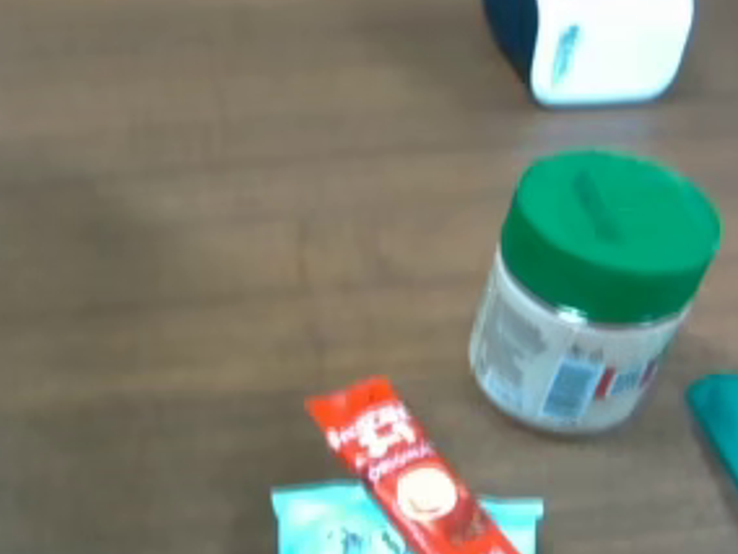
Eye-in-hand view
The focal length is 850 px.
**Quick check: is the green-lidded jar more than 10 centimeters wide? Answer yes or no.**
No.

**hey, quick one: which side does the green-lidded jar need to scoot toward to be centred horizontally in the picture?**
Left.

